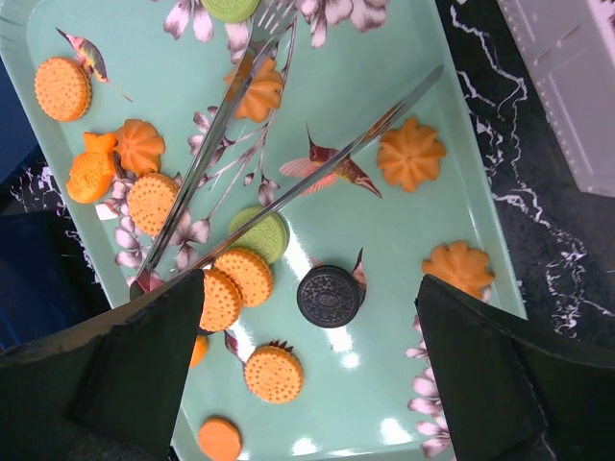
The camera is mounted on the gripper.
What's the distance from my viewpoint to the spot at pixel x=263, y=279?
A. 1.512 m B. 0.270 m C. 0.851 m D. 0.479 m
B. 0.270 m
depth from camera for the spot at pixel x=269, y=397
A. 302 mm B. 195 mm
A. 302 mm
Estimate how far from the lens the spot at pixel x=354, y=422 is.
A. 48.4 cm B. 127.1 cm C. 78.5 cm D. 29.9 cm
D. 29.9 cm
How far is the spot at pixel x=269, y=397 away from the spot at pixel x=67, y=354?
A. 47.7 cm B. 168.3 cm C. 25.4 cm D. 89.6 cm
C. 25.4 cm
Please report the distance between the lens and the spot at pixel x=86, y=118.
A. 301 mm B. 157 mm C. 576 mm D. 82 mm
A. 301 mm
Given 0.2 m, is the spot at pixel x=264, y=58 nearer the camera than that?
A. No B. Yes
A. No
